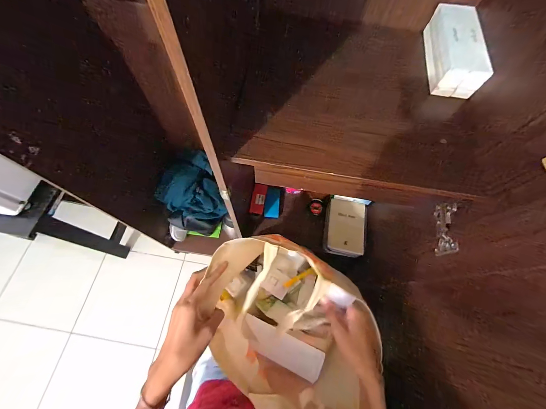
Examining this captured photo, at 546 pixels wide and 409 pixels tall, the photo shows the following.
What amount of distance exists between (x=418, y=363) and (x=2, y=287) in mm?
1652

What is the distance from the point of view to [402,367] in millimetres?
421

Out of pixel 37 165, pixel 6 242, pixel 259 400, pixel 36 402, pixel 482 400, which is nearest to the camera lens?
pixel 482 400

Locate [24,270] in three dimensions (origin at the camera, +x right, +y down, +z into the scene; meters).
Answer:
(-1.205, 0.322, 1.119)

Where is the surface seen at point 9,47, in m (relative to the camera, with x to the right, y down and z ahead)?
(-0.415, -0.247, 0.363)

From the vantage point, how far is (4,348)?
109.3 centimetres

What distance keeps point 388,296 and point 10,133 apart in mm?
783

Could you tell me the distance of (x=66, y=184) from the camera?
22.09 inches

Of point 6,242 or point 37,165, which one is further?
point 6,242

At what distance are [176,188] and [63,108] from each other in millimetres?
423

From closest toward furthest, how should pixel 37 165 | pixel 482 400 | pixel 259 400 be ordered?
pixel 482 400
pixel 259 400
pixel 37 165

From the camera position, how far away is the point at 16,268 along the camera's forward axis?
110.1 cm

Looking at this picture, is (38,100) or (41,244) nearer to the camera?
(38,100)

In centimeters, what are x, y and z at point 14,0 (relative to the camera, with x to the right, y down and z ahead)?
(-41.9, -33.1, 37.3)

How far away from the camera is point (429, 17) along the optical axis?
0.429 metres

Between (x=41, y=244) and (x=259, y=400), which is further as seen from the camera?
(x=41, y=244)

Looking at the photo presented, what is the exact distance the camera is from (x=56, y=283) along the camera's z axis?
4.104 feet

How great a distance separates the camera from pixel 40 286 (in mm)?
1182

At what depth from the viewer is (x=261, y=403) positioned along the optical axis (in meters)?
0.351

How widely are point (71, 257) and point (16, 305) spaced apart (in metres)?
0.285

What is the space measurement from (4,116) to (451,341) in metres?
0.805

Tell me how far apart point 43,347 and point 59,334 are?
0.279 feet

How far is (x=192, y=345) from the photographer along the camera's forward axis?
0.328 m
